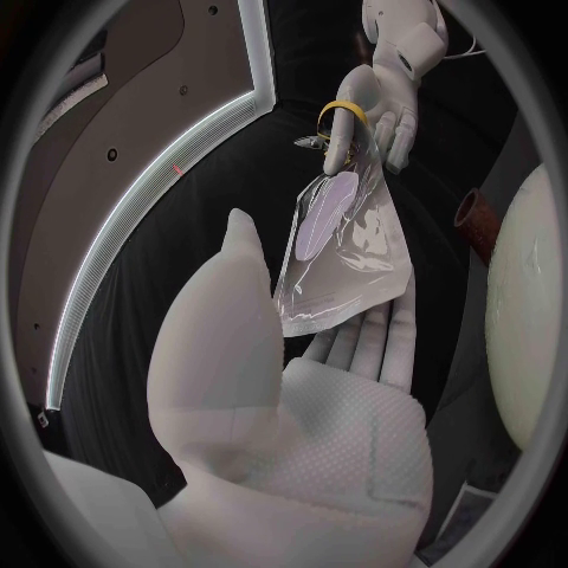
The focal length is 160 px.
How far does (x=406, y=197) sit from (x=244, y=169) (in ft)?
2.989

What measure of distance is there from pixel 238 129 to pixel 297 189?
0.825 meters

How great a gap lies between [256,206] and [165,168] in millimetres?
825

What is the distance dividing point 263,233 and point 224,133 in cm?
91.6

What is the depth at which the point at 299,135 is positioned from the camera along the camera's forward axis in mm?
906

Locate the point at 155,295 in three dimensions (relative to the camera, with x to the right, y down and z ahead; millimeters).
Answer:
(-630, 48, 630)

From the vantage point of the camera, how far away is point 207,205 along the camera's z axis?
0.786 metres

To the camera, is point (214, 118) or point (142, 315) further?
point (214, 118)

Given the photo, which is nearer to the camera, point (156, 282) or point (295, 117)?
point (156, 282)

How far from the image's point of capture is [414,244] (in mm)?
568

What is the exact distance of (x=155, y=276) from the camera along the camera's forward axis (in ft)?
2.186

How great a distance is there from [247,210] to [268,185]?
0.533 ft

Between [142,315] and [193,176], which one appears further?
[193,176]

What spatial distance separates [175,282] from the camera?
2.113ft

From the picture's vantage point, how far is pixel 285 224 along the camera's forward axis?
688mm

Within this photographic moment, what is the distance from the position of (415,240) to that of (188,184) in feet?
4.369

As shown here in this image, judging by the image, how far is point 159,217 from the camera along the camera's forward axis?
2.716 ft

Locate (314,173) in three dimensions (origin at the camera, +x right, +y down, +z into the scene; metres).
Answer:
(0.153, -0.466, 0.773)

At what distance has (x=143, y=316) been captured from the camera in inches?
23.51

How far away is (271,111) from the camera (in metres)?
1.071

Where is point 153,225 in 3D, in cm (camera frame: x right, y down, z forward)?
(-85.6, -29.9, 80.9)
